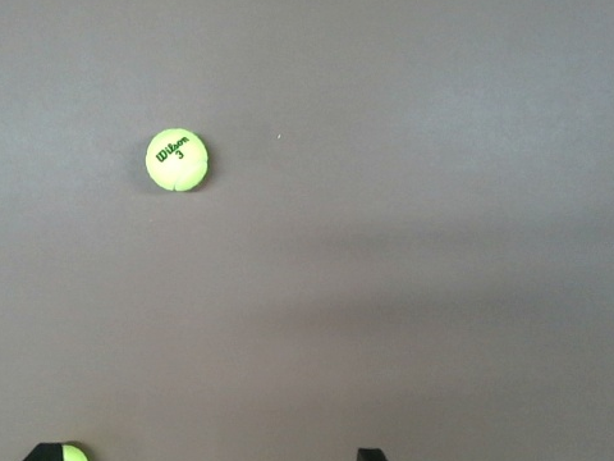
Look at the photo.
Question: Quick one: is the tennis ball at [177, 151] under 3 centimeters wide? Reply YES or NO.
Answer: NO

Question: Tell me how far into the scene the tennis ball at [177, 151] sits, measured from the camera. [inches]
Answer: Looks like 20.9 inches.

